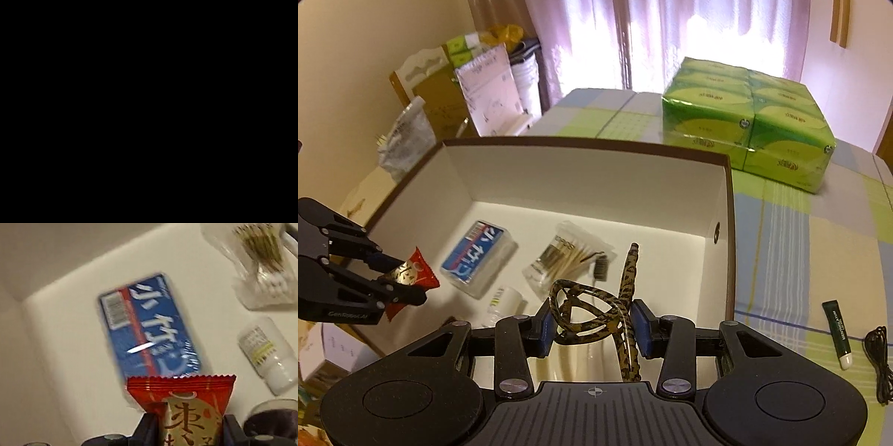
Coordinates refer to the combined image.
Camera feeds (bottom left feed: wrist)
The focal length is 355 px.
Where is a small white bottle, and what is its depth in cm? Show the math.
Pixel: (271, 356)
Edges: (250, 326), (292, 386)
Size in the image = √((292 - 250)² + (386 - 326)²) = 73 px
Real size ≈ 4.7 cm
Depth = focal length × real size / size in the image = 355 × 4.7 / 73 = 22.9 cm
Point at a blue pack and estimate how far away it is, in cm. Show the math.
Pixel: (148, 329)
Edges: (110, 347), (183, 321)
Size in the image = √((183 - 110)² + (347 - 321)²) = 77 px
Real size ≈ 4.9 cm
Depth = focal length × real size / size in the image = 355 × 4.9 / 77 = 22.6 cm
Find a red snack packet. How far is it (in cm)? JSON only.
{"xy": [181, 413], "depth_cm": 13.0}
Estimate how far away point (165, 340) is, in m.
0.22
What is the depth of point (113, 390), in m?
0.24
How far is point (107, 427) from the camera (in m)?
0.23
